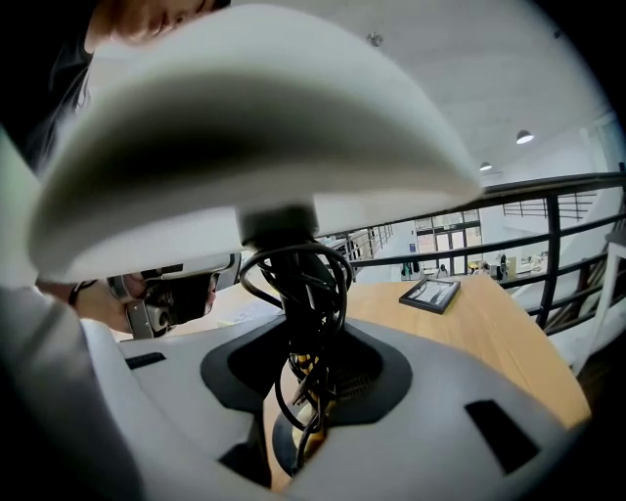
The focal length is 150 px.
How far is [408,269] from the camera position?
685.3cm

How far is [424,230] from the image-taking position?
6.788m

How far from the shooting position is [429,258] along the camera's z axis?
55.6 cm

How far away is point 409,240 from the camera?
22.815 feet

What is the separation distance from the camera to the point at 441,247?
6375mm

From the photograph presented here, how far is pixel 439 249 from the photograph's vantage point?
644.3cm

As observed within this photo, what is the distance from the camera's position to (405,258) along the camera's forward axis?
0.626 metres

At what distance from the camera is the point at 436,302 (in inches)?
11.73
